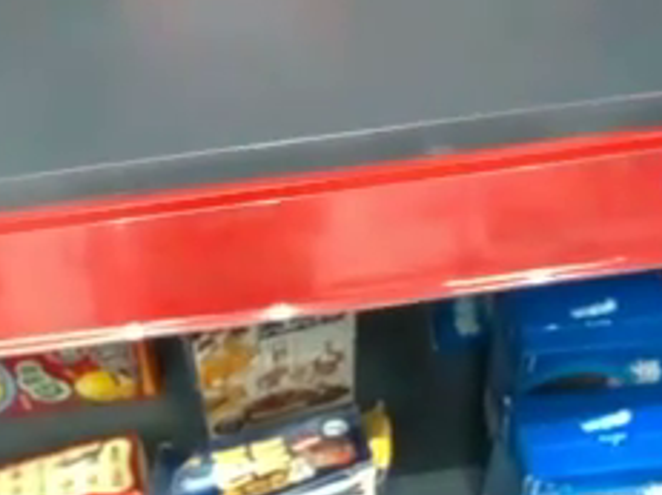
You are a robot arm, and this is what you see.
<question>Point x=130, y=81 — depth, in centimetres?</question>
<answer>Point x=130, y=81 sits about 27.1 centimetres away.</answer>
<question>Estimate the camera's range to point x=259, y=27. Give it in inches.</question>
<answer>The depth is 11.3 inches.</answer>
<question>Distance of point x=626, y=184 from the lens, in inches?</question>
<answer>Maybe 10.5 inches.</answer>
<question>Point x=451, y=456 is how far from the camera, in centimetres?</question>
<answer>Somewhere near 65.7 centimetres.</answer>
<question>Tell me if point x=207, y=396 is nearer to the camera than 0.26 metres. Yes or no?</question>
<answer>No.</answer>
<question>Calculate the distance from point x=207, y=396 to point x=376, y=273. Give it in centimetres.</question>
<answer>Close to 35.5 centimetres.</answer>
